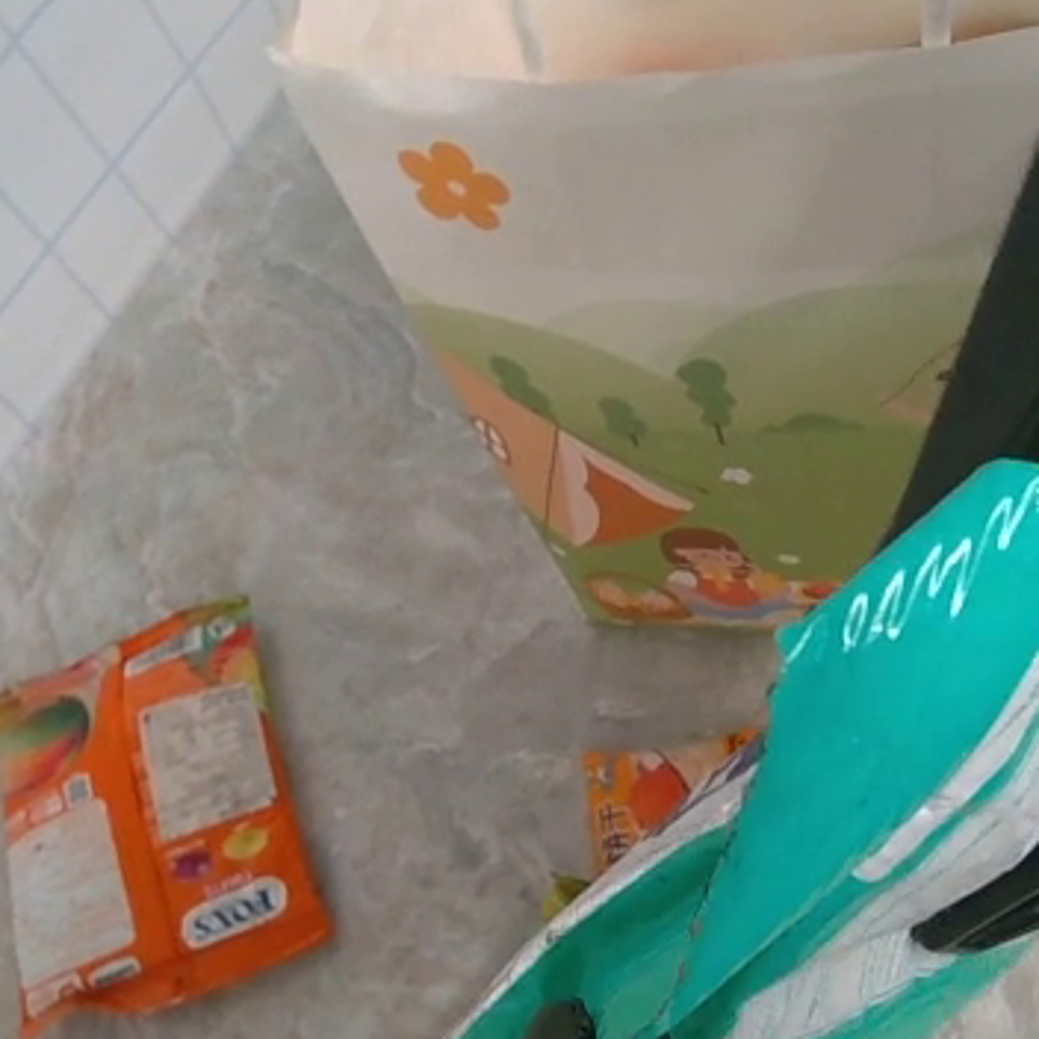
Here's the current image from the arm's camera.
**Question:** Would moving the gripper leftward in the image take it from the small orange packet near (160, 881) toward the teal packet near (948, 701)?
A: yes B: no
**Answer:** B

**Question:** Relative to the small orange packet near (160, 881), does the teal packet near (948, 701) belong to the background or the foreground of the shot?
A: the background B: the foreground
**Answer:** B

**Question:** If a robot told to pick up whichever of the small orange packet near (160, 881) or the teal packet near (948, 701) is on the right grabbed the wrong one, which did it grab?
A: the teal packet B: the small orange packet
**Answer:** B

